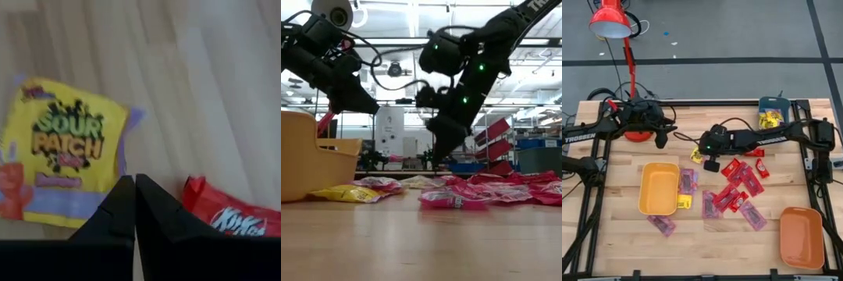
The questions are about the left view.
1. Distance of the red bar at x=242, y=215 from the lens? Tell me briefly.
Estimated at 16.3 cm.
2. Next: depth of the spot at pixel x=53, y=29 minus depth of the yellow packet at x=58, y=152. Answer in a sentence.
The spot at pixel x=53, y=29 is farther by 2.2 cm.
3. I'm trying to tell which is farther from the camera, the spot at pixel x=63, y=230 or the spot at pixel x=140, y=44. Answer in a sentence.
I'd go with the spot at pixel x=140, y=44.
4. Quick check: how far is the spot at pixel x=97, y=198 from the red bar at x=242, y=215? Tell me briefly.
~8.9 cm
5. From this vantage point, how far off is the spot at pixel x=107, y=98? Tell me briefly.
Estimated at 16.3 cm.
